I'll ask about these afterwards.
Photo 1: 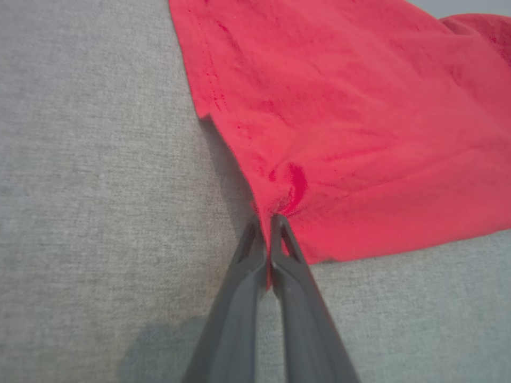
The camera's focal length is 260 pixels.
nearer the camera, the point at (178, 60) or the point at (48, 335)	The point at (48, 335)
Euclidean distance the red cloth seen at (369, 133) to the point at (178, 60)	5 inches
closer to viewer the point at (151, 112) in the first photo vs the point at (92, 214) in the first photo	The point at (92, 214) in the first photo
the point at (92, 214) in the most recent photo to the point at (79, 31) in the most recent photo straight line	4 inches
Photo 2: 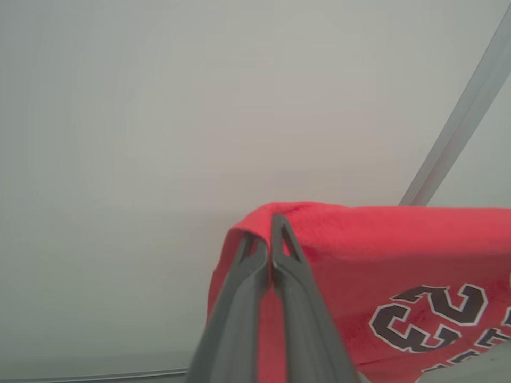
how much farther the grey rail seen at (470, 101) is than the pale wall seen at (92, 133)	3 inches
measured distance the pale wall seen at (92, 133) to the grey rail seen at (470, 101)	19 inches
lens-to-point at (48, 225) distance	12 inches
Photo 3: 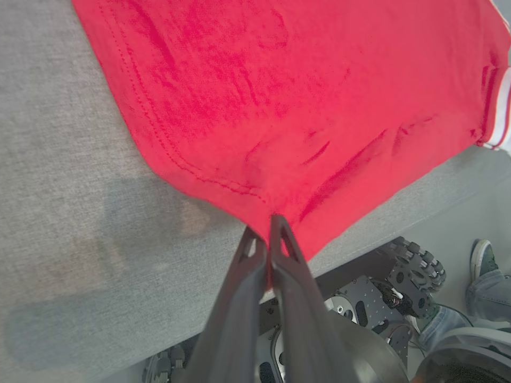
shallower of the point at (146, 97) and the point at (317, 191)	The point at (146, 97)
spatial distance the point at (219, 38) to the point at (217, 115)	2 inches
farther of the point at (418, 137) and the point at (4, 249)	The point at (418, 137)
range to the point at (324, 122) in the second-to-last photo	12 inches
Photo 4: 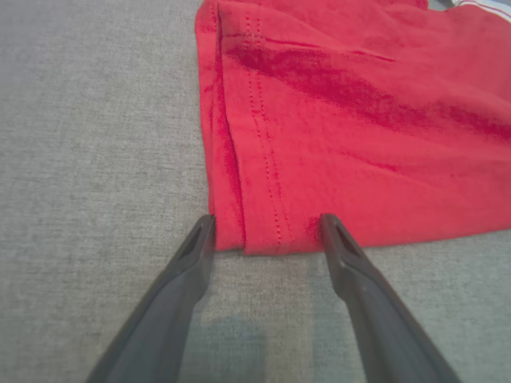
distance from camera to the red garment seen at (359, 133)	5 inches
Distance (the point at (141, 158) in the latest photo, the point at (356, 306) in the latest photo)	4 inches
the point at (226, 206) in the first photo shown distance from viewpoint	5 inches
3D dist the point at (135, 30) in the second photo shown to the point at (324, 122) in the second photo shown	8 inches
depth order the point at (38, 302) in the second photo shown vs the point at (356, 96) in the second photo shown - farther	The point at (38, 302) in the second photo shown
